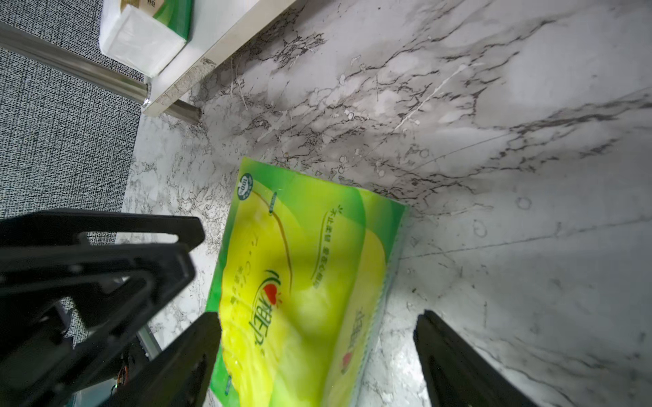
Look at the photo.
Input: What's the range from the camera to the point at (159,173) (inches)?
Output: Somewhere near 16.9 in.
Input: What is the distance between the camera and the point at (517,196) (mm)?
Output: That's 115 mm.
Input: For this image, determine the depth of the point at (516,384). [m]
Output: 0.106 m, roughly.
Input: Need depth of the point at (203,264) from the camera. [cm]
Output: Around 28.9 cm.
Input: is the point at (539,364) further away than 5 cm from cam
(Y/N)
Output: Y
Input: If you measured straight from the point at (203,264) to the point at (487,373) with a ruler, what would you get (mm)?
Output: I'd say 297 mm.
